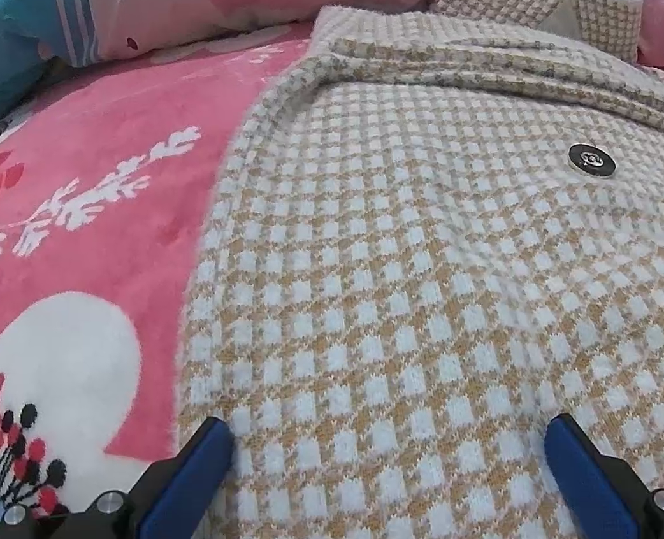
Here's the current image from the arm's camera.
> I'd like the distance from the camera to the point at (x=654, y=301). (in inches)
Its depth is about 4.1 in.
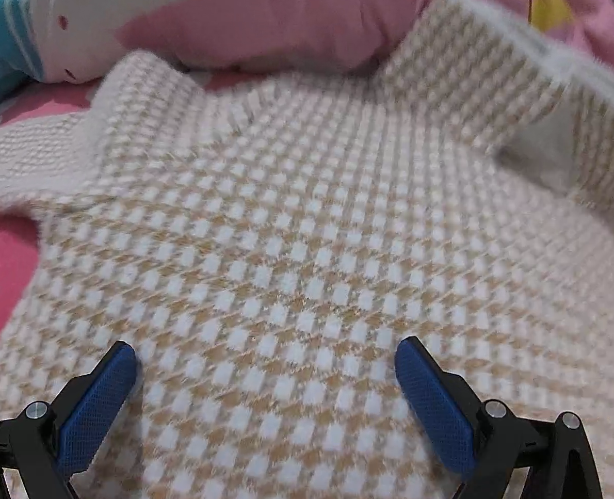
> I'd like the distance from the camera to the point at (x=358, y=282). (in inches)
Its depth is about 4.9 in.
